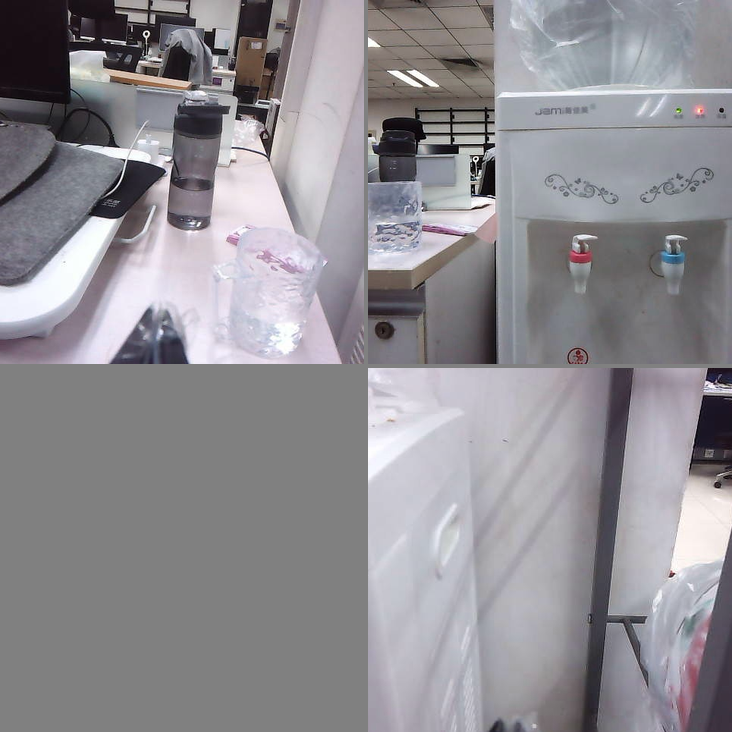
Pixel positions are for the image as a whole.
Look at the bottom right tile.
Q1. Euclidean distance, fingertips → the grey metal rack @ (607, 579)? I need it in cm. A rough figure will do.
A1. Around 42 centimeters

